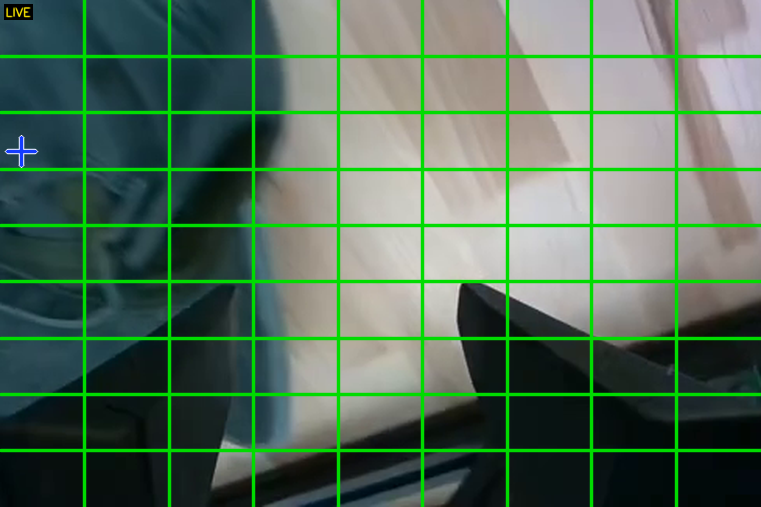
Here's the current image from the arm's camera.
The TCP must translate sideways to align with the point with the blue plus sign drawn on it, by 11.6 centimeters to the left.
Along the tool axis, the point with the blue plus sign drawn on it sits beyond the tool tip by 8.4 centimeters.
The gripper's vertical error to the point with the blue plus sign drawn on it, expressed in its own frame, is 1.7 centimeters up.
